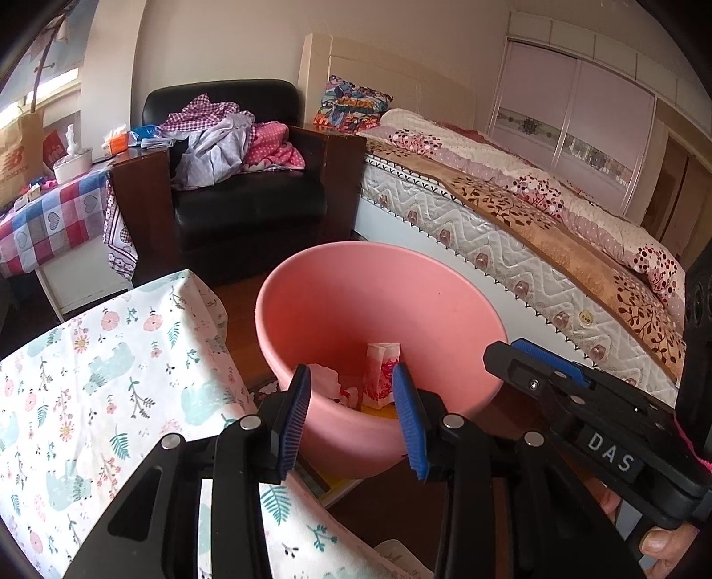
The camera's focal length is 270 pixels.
The spot at column 525, row 103 sits 1910 millimeters from the camera.
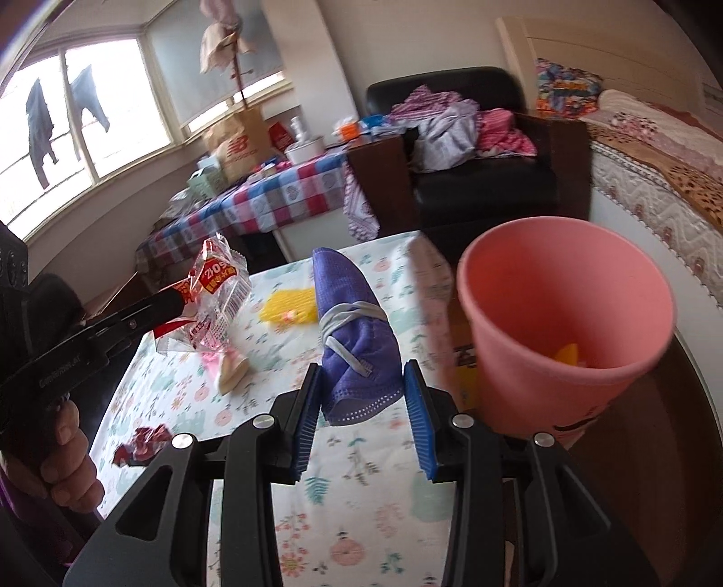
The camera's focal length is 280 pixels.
The spot at column 271, row 396 sits 250 millimeters from the camera.
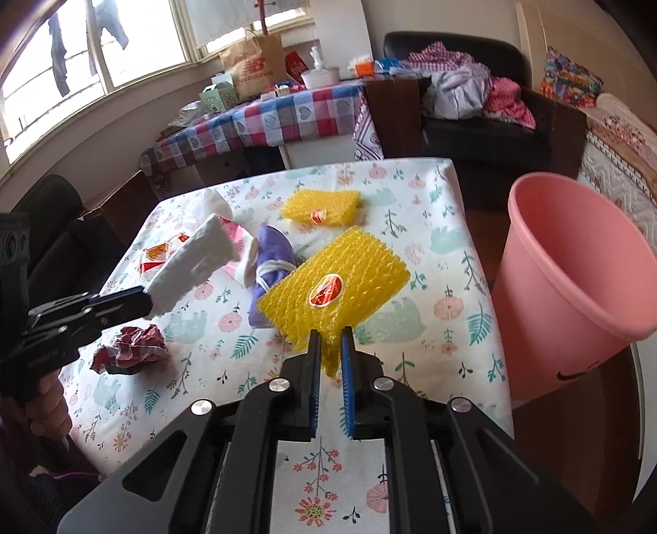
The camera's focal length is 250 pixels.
The spot at column 386, row 101 sits 713 millimeters from the camera.
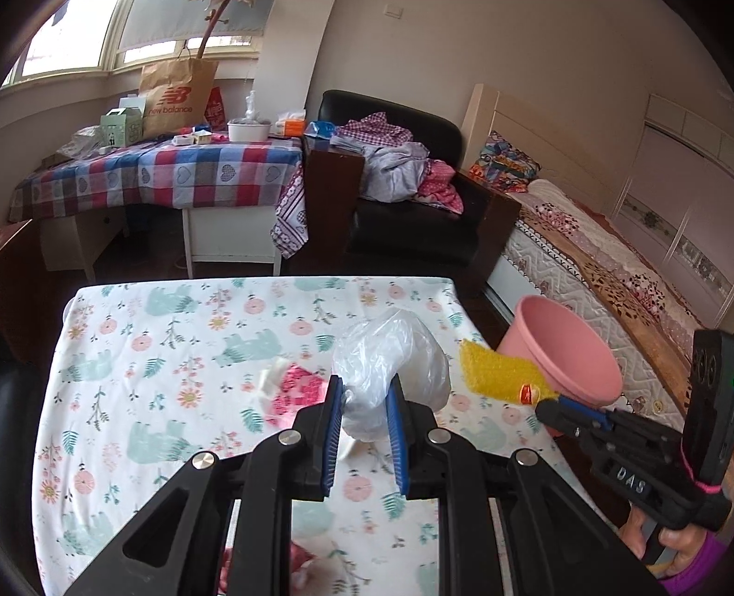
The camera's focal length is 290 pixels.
The spot at column 519, row 263 sits 1148 millimeters from the camera.
